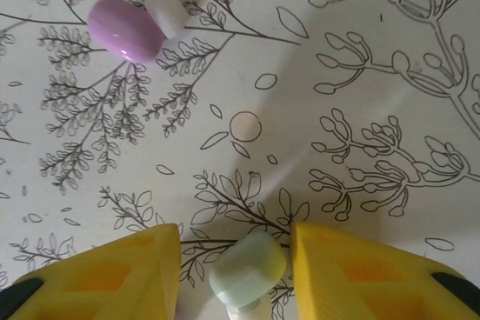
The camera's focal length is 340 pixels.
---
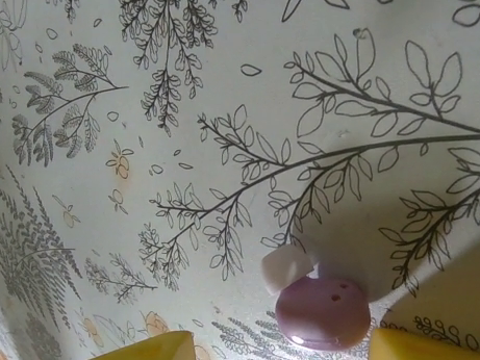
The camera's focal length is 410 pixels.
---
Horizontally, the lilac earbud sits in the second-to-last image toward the left.
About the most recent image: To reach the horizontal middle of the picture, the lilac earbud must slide left.
